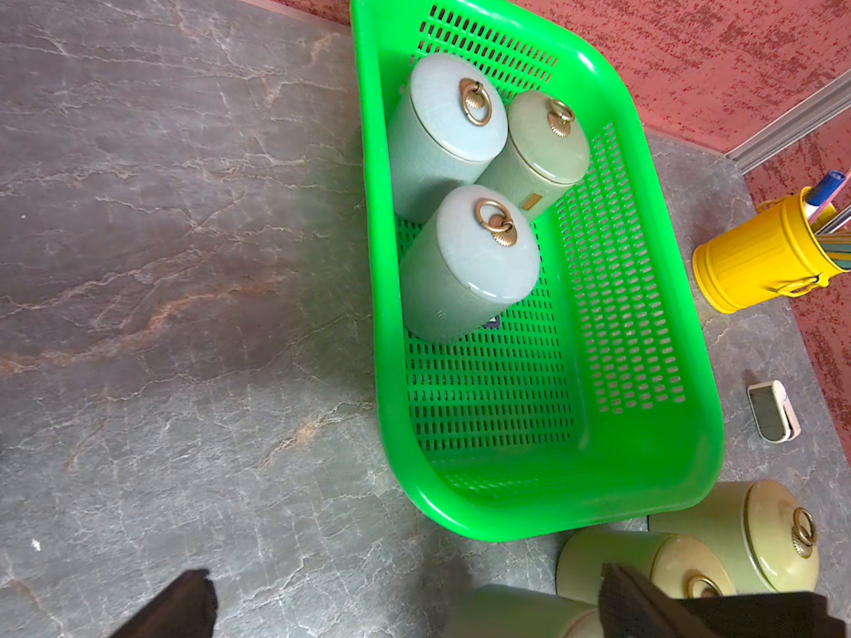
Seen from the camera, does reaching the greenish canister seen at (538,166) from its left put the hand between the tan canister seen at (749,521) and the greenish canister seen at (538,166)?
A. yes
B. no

B

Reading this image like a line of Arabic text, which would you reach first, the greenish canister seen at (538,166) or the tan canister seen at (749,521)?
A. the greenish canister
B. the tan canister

B

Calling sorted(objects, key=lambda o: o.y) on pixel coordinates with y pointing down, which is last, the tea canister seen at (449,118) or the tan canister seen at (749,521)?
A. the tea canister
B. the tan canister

B

